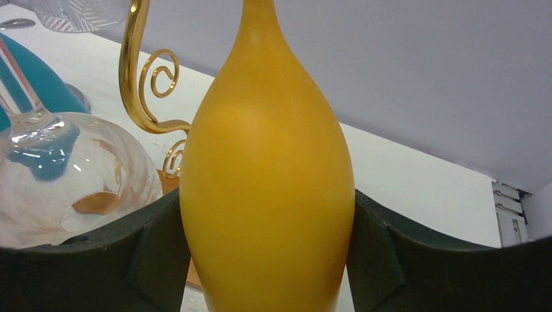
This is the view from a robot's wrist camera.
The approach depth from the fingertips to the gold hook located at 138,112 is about 2.2 inches.
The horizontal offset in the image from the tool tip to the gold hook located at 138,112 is 3.3 inches left.
